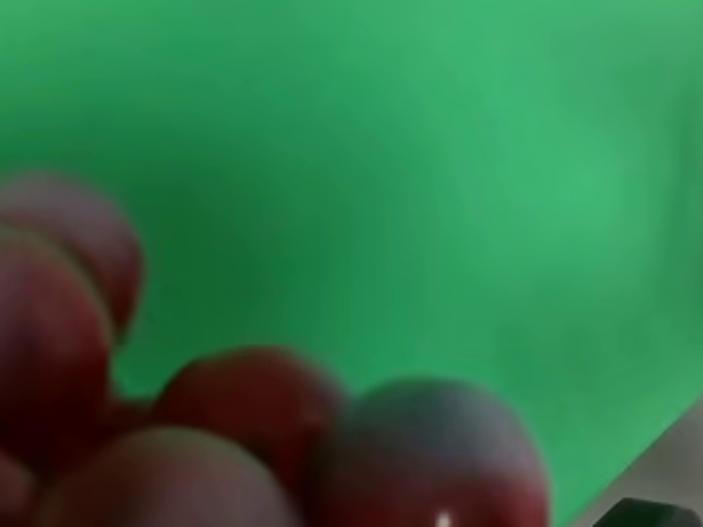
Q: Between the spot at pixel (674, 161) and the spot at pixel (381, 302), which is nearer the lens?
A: The spot at pixel (381, 302).
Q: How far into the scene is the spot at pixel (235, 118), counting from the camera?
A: 44.3 cm.
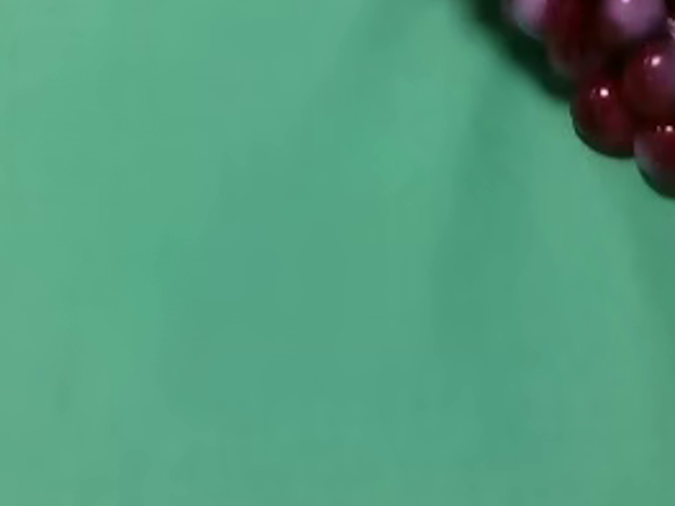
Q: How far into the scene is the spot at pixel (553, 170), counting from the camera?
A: 40.3 cm.
